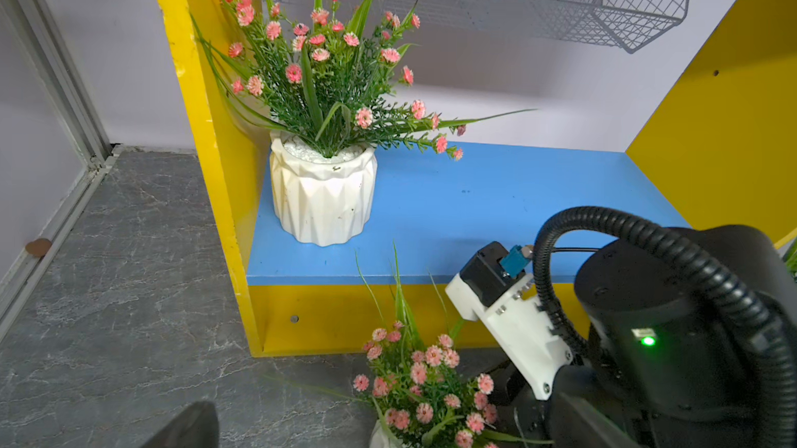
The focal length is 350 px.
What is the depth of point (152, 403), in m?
0.339
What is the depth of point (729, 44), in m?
0.371
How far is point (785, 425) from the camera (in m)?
0.117
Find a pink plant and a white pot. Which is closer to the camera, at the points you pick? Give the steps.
Pink plant: pixel (362, 116), depth: about 19.5 cm
White pot: pixel (321, 189), depth: about 26.9 cm
Compare the depths: 19.5 < 26.9
Answer: pink plant
